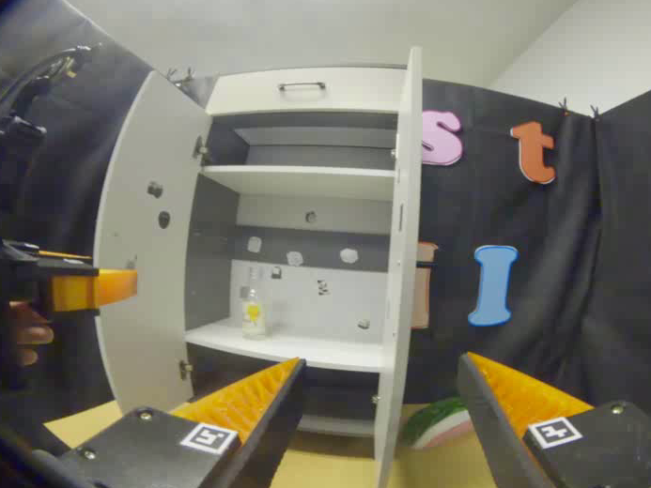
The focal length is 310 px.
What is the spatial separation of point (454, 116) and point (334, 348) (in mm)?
953

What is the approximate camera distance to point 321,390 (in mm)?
942

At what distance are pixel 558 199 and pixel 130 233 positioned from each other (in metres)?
1.28

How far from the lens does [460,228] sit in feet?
2.99

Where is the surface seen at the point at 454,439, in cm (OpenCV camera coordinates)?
(34.9, 68.0, 66.7)

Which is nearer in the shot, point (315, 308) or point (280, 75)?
point (280, 75)

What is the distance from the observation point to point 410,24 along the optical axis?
1512 millimetres

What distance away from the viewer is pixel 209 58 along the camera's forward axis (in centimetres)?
196.3

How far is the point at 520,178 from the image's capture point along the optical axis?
0.88m

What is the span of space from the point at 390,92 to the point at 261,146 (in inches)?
18.77

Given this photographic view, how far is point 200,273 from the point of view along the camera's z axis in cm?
76.4

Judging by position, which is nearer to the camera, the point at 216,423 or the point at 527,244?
the point at 216,423

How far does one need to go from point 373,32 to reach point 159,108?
1951mm

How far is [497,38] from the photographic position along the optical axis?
143.4cm

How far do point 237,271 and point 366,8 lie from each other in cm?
196.5

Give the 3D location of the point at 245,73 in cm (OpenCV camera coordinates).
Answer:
(-23.5, -50.3, 66.5)

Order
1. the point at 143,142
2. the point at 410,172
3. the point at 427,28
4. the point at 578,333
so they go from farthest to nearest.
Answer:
1. the point at 427,28
2. the point at 578,333
3. the point at 143,142
4. the point at 410,172

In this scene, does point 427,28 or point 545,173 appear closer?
point 545,173

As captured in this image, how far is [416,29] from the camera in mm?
1559

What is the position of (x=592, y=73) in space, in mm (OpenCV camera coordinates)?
(1284, -994, 818)

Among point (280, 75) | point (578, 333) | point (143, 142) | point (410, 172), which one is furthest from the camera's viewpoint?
point (578, 333)

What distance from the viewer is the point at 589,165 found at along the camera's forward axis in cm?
82.3

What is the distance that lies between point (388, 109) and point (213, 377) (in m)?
0.96
